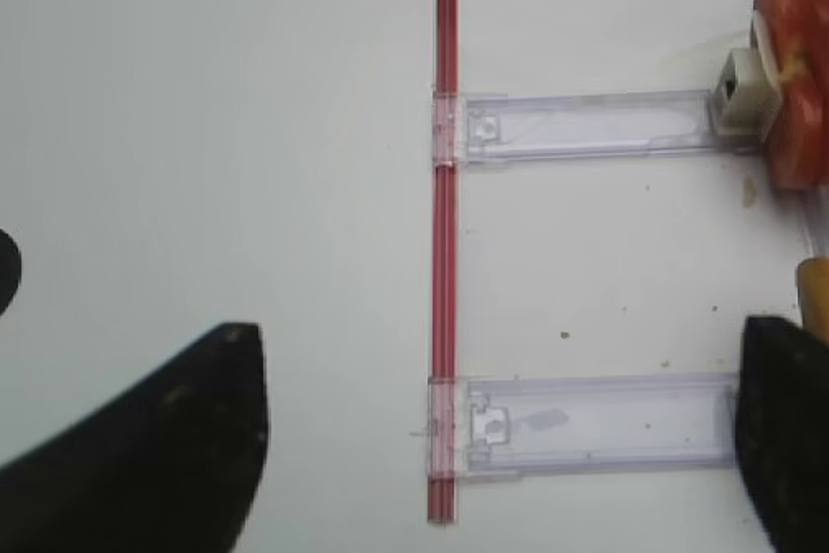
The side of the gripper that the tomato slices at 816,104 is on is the right.
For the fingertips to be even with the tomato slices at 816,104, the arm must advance 7.9 inches.
